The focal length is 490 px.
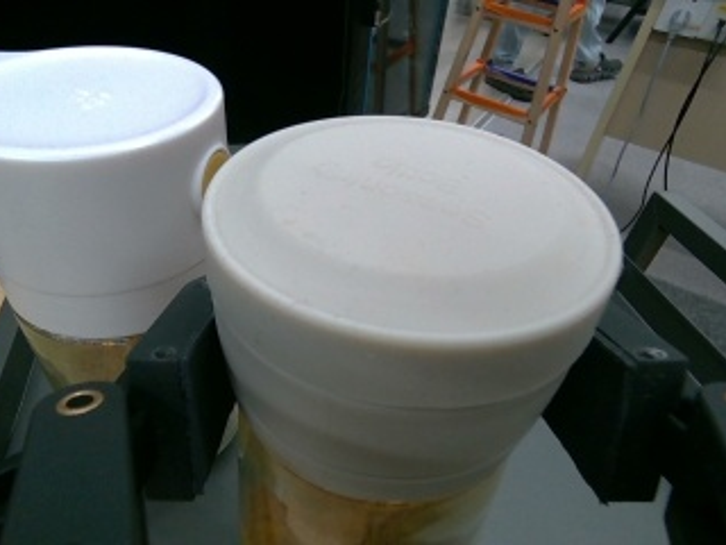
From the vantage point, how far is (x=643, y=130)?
1370 millimetres

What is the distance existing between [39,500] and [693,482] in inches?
3.08

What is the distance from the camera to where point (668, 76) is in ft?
4.178

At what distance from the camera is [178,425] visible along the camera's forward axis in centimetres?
6.9

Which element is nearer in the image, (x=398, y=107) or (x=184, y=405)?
(x=184, y=405)

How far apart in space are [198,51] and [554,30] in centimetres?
106.9

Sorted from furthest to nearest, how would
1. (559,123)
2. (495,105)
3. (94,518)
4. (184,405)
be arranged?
(559,123) → (495,105) → (184,405) → (94,518)

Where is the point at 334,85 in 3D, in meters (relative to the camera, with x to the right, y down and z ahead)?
(-0.083, -0.542, 1.425)

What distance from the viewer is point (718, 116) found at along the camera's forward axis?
1.268 m

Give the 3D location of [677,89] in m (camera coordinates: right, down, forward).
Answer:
(0.792, -0.461, 1.277)

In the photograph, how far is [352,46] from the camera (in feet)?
4.455

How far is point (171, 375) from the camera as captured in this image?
6.7 cm

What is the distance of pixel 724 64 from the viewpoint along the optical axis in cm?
120.8

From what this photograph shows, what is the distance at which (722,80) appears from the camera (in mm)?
1225

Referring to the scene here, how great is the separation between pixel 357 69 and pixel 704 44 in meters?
0.850

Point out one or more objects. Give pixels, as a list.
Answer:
- white spouted lid (69, 137)
- flat cream lid (411, 244)

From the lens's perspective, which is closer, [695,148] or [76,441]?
[76,441]

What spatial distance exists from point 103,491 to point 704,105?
5.132 feet
